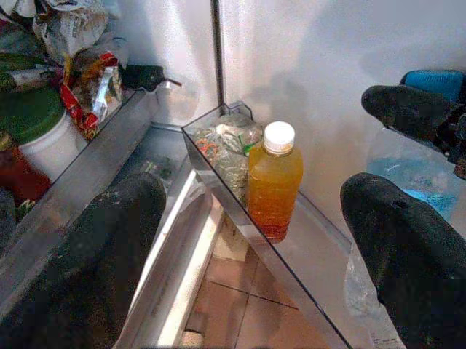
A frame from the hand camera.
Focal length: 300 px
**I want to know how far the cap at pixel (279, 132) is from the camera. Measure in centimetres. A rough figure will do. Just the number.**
29

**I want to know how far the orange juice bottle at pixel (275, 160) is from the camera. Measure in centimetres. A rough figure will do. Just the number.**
31

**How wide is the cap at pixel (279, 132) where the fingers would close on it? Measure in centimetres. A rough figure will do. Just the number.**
3

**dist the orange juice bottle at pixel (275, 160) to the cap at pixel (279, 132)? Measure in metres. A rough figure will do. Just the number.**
0.03

